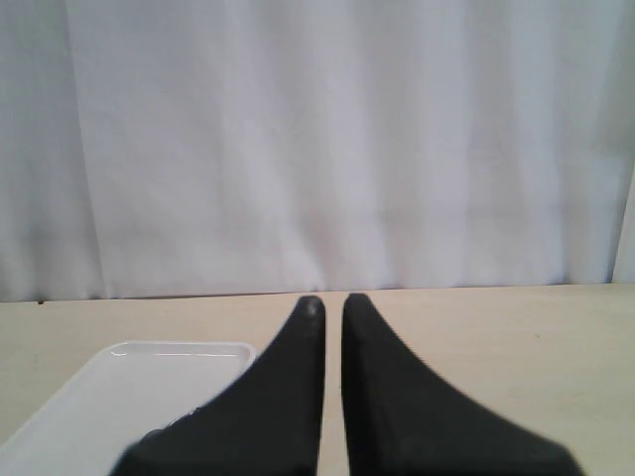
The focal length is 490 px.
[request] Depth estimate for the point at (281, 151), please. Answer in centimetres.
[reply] 66.9 centimetres.
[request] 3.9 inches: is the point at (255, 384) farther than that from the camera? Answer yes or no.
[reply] No.
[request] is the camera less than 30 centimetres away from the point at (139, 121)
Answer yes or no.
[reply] No.
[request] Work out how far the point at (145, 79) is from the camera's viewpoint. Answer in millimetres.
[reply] 653 millimetres.
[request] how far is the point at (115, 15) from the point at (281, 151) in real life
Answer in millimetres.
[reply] 270 millimetres.
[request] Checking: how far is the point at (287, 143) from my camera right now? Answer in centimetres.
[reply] 66.5 centimetres.
